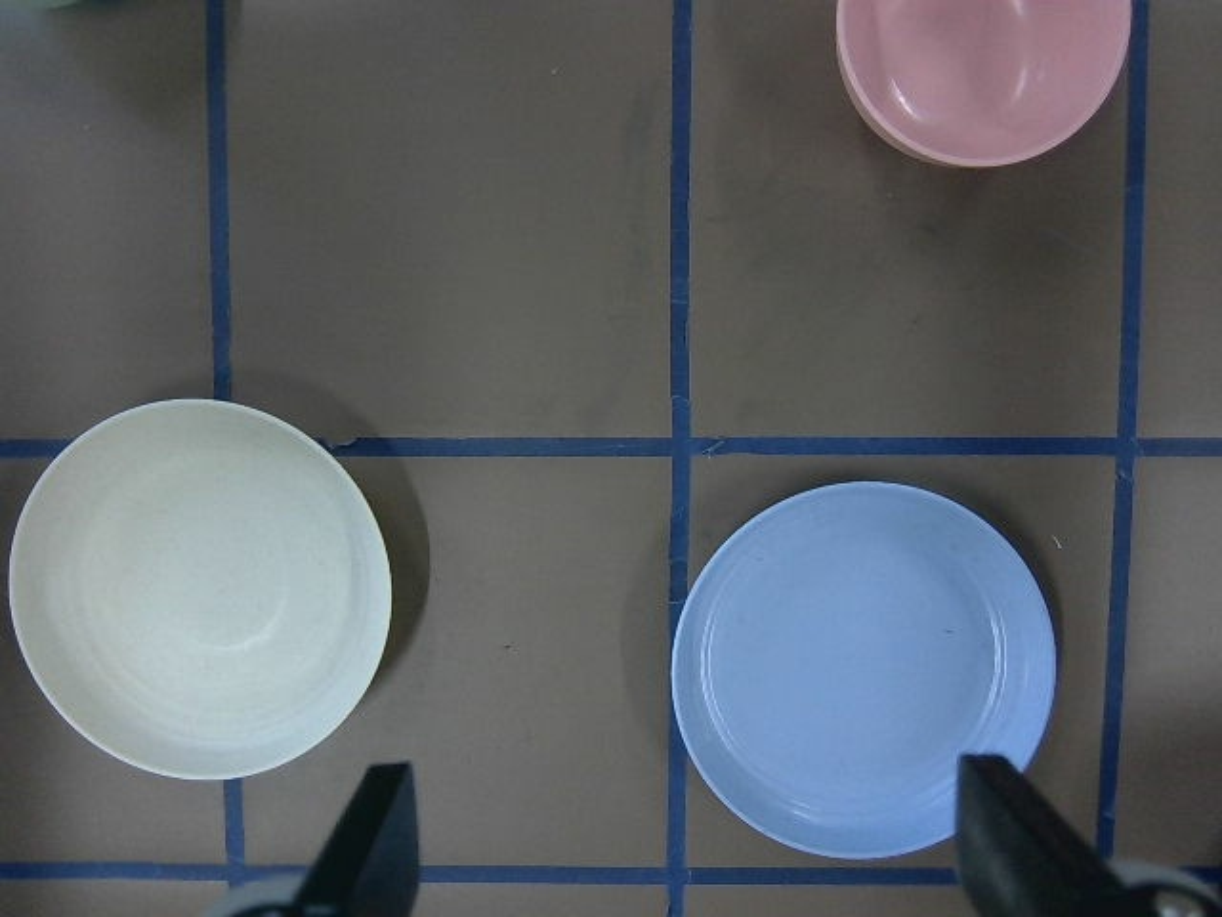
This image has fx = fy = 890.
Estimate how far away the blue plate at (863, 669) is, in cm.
47.3
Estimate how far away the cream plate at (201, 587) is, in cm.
46.8
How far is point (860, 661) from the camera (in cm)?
48.6
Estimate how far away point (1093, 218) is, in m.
0.47
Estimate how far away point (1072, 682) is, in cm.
49.0
